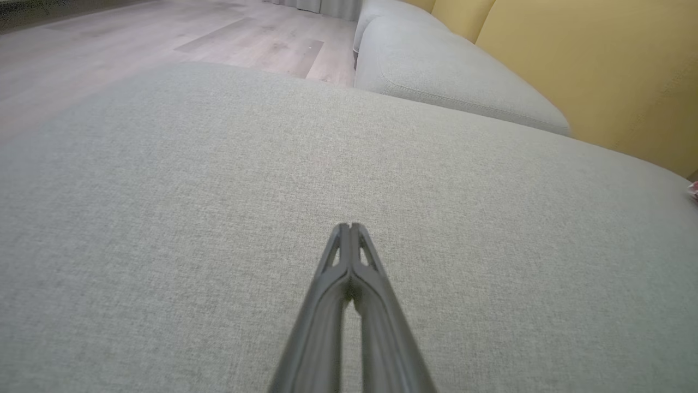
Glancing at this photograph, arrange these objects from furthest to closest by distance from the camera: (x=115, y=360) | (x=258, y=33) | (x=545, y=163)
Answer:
(x=258, y=33) → (x=545, y=163) → (x=115, y=360)

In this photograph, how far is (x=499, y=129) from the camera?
40.0 centimetres

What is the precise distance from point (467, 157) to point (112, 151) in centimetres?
34.8

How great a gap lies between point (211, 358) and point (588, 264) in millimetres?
293

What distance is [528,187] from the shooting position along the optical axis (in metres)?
0.28

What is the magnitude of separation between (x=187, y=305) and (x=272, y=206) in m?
0.09

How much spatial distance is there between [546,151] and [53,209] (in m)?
0.53

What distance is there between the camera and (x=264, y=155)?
24.3 centimetres

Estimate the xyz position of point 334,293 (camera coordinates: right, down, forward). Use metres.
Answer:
(-0.004, 0.023, 0.073)

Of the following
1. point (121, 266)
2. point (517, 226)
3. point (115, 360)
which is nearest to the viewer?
point (115, 360)

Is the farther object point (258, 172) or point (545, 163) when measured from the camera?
point (545, 163)

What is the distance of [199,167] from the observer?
219 millimetres

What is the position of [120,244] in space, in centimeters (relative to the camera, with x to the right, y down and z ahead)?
(-14.5, 2.3, 16.4)

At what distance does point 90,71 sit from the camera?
3.601ft

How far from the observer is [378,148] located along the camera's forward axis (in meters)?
0.28

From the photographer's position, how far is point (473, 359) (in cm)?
16.1

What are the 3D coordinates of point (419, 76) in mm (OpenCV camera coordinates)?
(176, -331, 661)

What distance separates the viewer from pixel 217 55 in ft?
4.83

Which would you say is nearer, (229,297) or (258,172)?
(229,297)

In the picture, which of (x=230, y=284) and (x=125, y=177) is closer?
(x=230, y=284)

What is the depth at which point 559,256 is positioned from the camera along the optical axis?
0.22 meters

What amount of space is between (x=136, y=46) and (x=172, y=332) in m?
1.87

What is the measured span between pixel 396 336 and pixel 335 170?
19.6 cm
